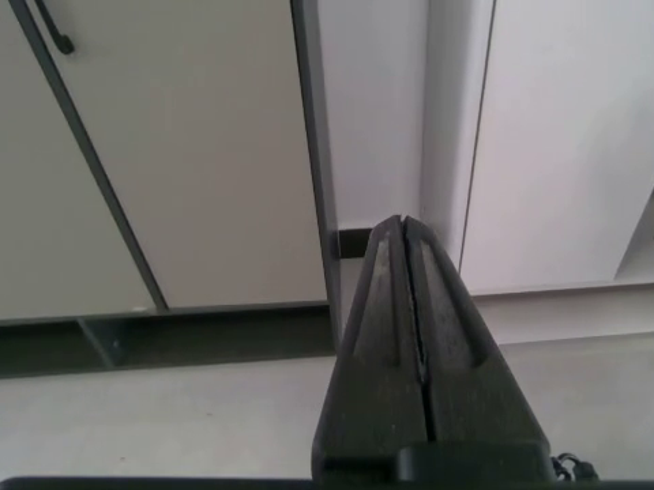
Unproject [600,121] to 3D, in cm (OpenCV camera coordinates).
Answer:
(34.4, -15.6, 53.4)

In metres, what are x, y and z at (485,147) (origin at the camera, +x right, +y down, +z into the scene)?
(0.204, -0.125, 0.561)

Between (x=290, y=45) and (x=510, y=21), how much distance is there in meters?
0.24

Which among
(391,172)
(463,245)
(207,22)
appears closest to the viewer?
(207,22)

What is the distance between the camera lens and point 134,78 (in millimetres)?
505

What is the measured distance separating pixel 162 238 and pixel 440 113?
17.46 inches

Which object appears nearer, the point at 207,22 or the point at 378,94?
the point at 207,22

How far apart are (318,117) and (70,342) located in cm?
65.9

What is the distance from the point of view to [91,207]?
613 millimetres

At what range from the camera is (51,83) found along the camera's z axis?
50.8 cm

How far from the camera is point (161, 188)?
1.954 ft

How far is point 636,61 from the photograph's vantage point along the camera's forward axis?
0.49 m

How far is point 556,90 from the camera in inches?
20.10

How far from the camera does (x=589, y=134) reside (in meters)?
0.55

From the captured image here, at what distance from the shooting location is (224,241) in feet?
2.14

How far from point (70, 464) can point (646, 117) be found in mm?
969

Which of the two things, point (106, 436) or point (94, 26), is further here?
point (106, 436)

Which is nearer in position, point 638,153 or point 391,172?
point 638,153

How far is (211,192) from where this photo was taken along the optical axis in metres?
0.60

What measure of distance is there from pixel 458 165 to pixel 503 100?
10.2 cm

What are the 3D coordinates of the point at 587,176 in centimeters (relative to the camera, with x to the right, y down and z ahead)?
(35.9, -9.5, 58.4)

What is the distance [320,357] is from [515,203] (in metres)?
0.44

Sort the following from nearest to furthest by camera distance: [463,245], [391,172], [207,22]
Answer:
[207,22]
[463,245]
[391,172]
